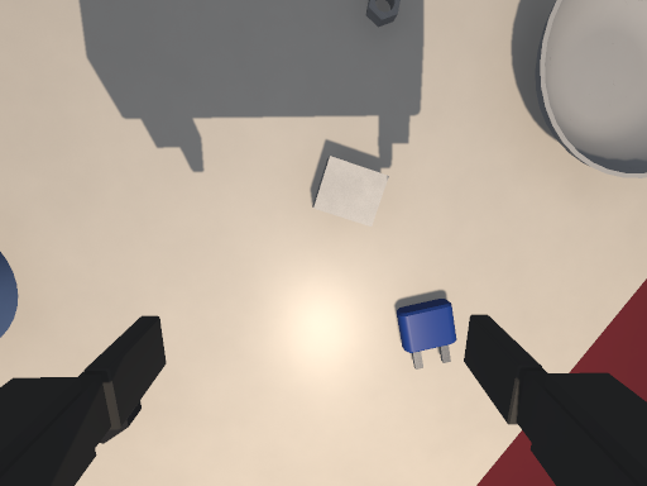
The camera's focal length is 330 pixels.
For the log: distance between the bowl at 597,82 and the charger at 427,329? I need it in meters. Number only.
0.213
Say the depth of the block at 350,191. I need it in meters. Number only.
0.215
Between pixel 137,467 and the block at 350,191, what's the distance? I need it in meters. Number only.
0.274
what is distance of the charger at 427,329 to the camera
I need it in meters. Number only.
0.243
